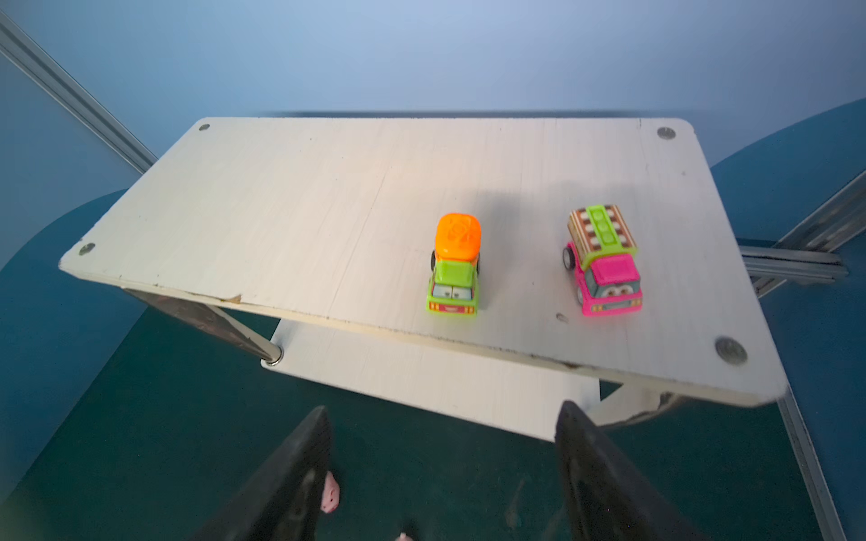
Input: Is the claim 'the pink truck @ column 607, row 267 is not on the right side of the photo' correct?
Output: No
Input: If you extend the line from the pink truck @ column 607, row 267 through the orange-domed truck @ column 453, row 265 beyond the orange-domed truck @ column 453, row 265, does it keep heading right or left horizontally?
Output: Left
